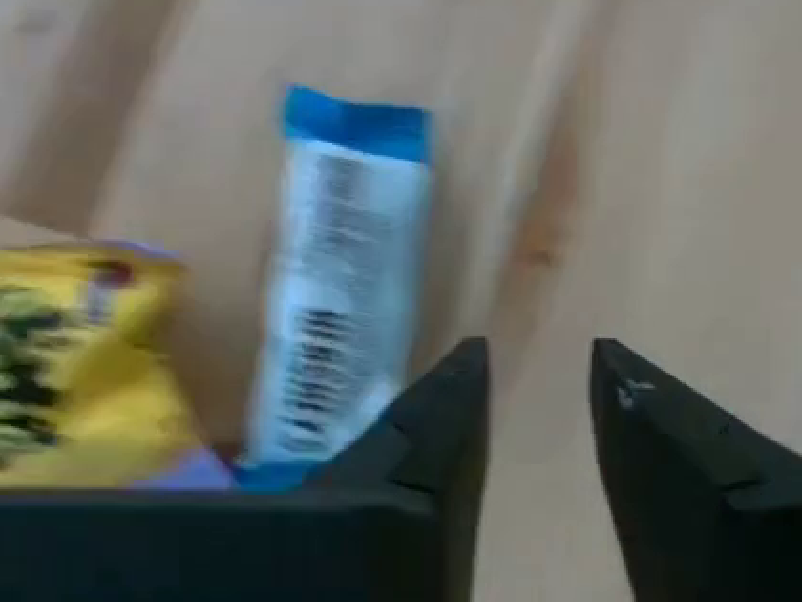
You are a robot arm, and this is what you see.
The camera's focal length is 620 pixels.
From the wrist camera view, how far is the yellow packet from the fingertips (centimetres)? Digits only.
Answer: 9.5
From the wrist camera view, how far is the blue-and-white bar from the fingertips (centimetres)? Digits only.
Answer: 5.0
